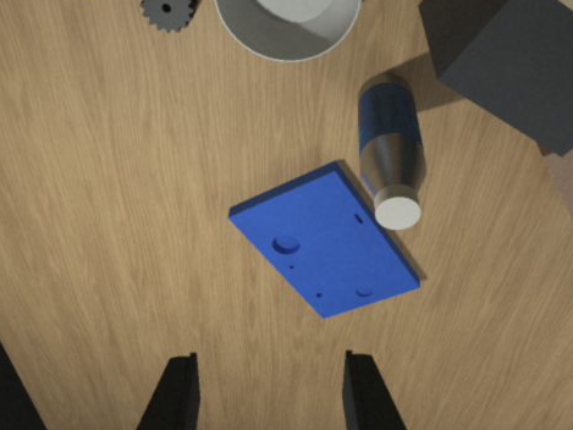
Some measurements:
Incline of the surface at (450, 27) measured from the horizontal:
90 degrees
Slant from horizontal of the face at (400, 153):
69 degrees
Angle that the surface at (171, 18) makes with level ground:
1 degree
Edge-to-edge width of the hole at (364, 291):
0.019m
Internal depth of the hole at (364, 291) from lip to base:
0.004m
